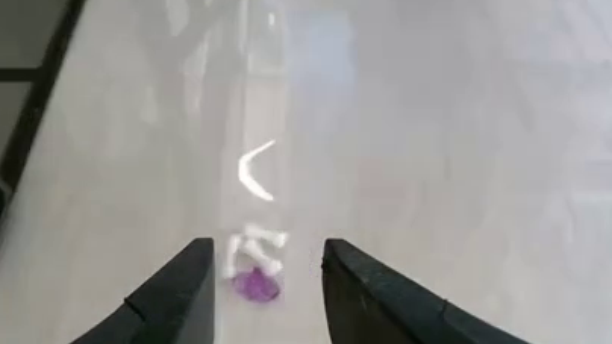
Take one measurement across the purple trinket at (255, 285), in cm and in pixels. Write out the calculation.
Actual size ≈ 2.2 cm
Edge pixels: (240, 273), (275, 300)
Apparent size = √((275 - 240)² + (300 - 273)²) = 44 px
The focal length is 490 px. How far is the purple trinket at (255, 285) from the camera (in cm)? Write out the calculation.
Depth = focal length · actual size / apparent size = 490 · 2.2 / 44 = 24.5 cm
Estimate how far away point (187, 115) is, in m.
0.327
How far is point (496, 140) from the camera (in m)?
0.297
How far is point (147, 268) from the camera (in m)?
0.262
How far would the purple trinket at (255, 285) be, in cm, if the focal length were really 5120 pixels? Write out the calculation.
Depth = focal length · actual size / apparent size = 5120 · 2.2 / 44 = 256.0 cm
